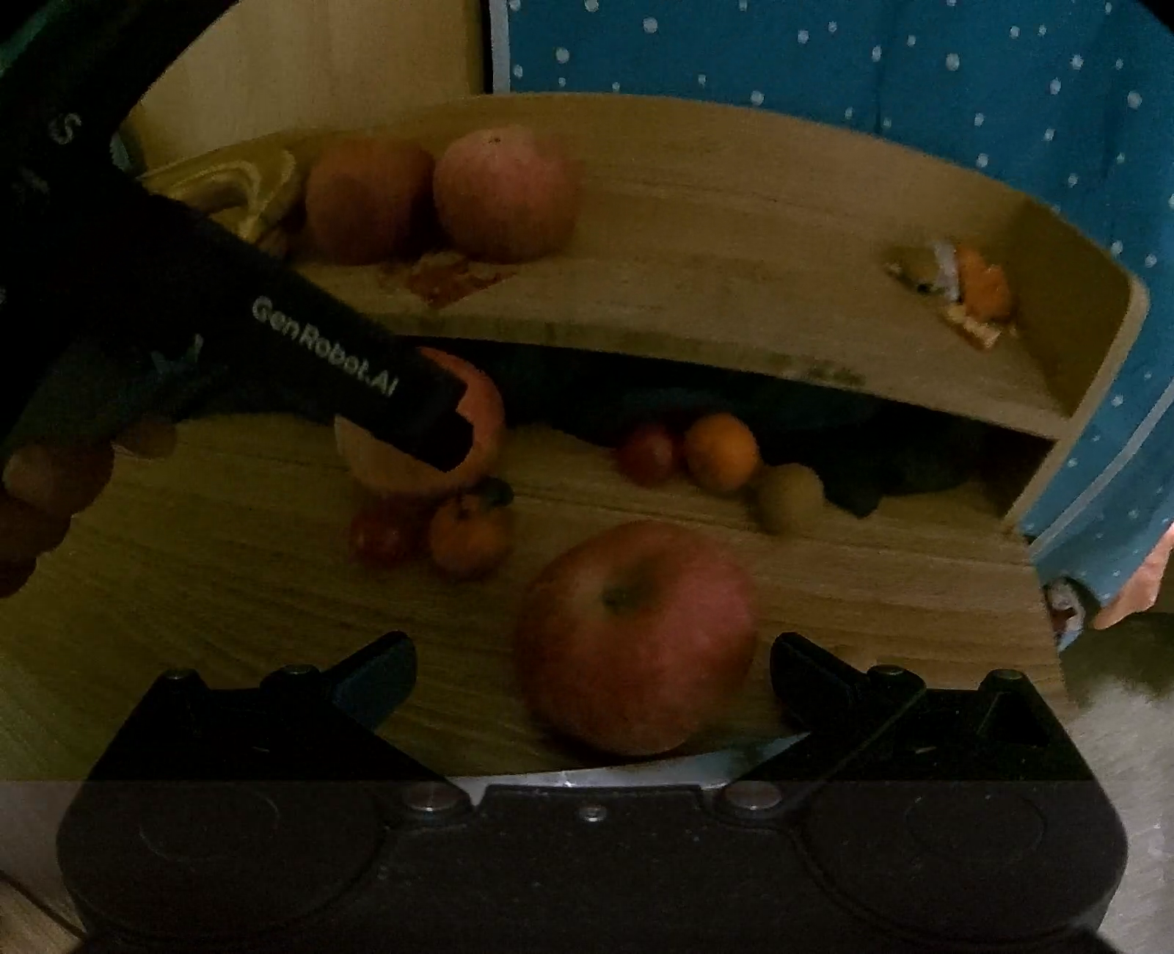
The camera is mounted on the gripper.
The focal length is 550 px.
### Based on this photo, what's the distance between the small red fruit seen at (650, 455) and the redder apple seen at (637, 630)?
Estimated: 0.107 metres.

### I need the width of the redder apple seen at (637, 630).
Looks like 0.065 metres.

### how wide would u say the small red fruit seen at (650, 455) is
About 0.026 metres, judging by the image.

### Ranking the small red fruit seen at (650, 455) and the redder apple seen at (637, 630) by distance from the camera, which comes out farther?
The small red fruit, by depth.

